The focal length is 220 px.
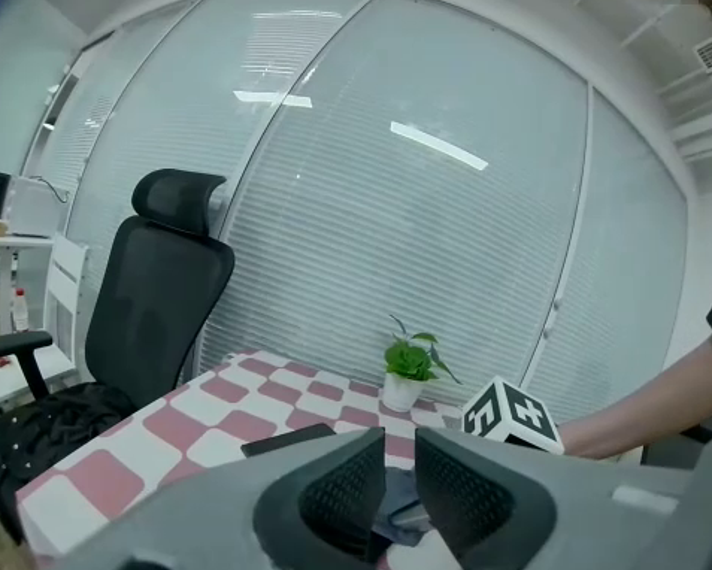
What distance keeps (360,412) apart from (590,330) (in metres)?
0.900

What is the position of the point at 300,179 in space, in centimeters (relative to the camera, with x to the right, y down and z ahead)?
(-17.2, -31.9, 67.8)

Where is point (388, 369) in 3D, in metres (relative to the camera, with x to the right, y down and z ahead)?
(0.073, 0.197, 0.498)

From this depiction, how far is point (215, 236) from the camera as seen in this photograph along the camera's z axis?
2.188 ft

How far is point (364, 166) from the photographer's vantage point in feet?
2.173

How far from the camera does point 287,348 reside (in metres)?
0.668

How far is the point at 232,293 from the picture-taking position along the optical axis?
0.689m

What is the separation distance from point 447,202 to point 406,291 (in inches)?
11.86

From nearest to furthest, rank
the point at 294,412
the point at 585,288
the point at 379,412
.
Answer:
the point at 294,412
the point at 379,412
the point at 585,288

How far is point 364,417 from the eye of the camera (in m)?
0.435

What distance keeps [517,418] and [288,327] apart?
25.01 inches

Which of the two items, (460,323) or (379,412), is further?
(460,323)

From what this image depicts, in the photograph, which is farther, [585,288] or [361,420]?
[585,288]

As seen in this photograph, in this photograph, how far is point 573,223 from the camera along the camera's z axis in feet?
1.917

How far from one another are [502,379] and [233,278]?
0.742 meters

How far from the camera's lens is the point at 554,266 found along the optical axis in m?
0.595

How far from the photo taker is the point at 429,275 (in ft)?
2.090

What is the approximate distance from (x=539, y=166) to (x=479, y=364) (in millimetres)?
743

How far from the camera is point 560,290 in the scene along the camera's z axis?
1.892 feet

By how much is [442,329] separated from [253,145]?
0.824m

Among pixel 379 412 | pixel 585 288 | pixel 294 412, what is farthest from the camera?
pixel 585 288

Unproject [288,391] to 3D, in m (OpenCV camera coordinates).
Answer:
(-0.153, 0.227, 0.459)

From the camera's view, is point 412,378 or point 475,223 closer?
point 412,378
